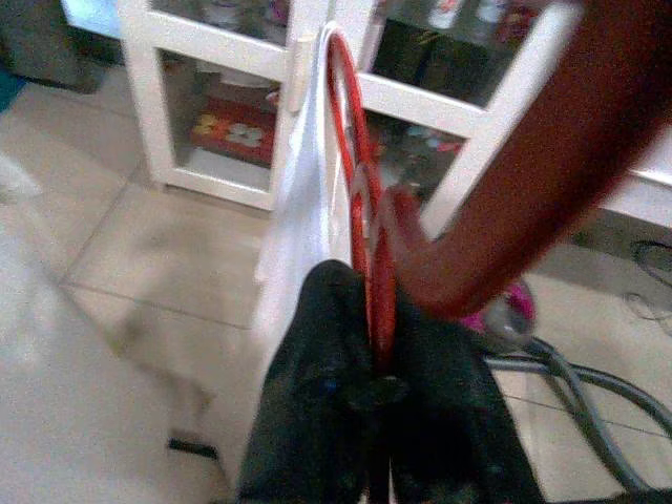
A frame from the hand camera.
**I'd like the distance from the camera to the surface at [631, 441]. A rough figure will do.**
It's roughly 976mm from the lens.

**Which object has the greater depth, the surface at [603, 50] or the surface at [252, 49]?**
The surface at [252, 49], by depth.

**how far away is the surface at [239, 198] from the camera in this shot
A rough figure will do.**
About 1121mm from the camera.

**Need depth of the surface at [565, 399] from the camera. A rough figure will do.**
About 1006mm.

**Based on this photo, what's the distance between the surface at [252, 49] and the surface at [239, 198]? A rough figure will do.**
The distance is about 443mm.

